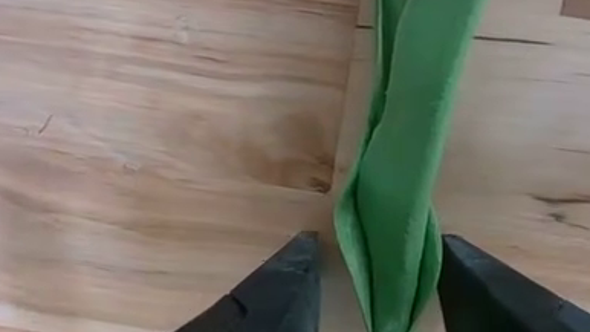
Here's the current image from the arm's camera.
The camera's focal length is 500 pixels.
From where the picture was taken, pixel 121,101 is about 96 millimeters away.
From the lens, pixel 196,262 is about 100 millimeters away.
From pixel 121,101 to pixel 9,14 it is 25 millimeters.
